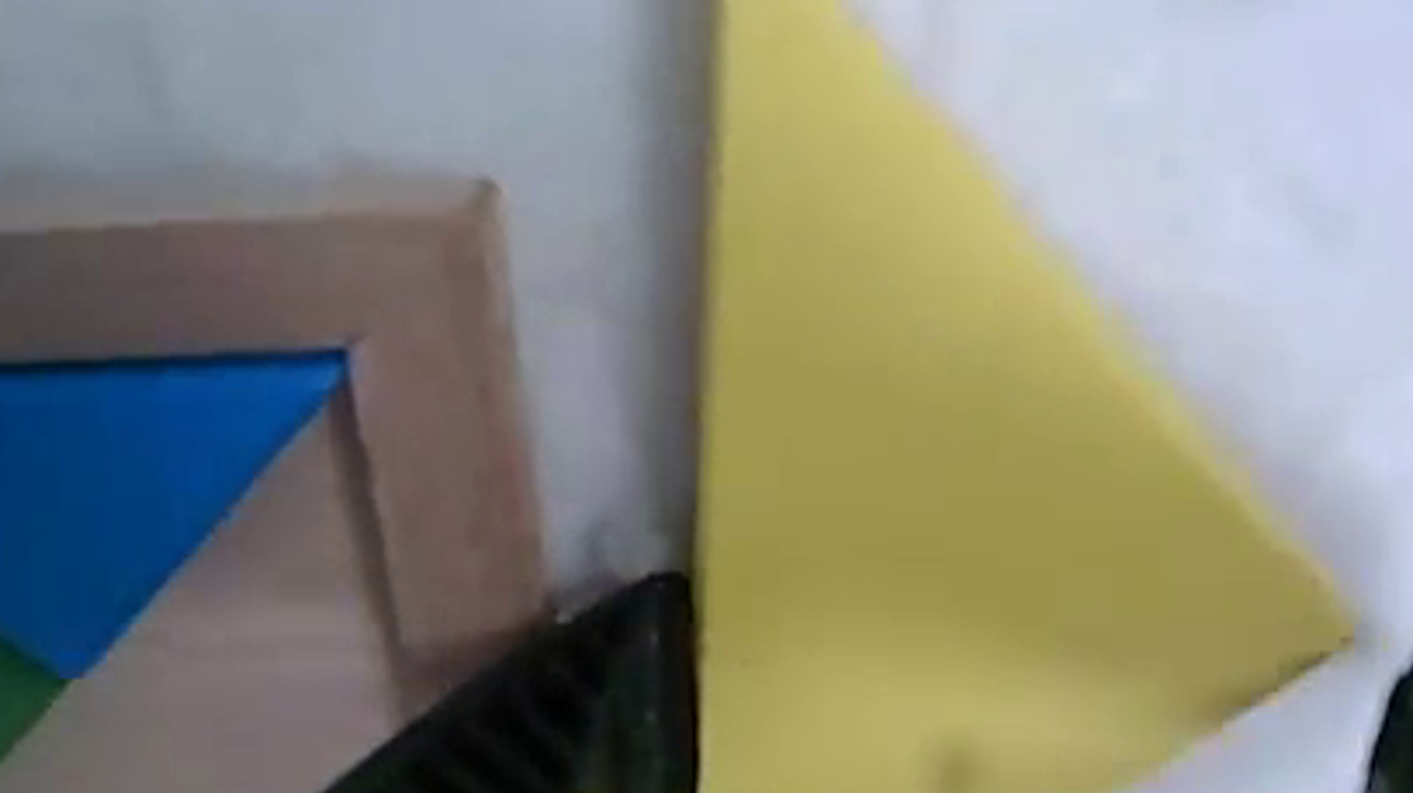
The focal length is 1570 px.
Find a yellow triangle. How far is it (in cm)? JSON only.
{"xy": [933, 607], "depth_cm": 12.5}
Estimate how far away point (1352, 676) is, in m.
0.133
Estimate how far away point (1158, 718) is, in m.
0.129
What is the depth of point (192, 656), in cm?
13.6
